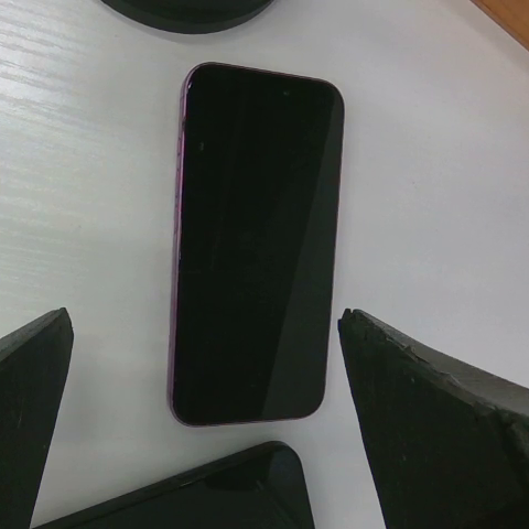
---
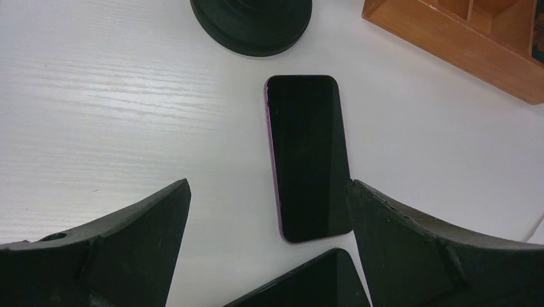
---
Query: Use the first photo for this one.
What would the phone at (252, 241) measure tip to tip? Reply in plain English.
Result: Roughly 5.7 inches at its longest.
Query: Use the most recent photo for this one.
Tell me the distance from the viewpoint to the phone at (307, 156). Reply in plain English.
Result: About 9.6 inches from the camera.
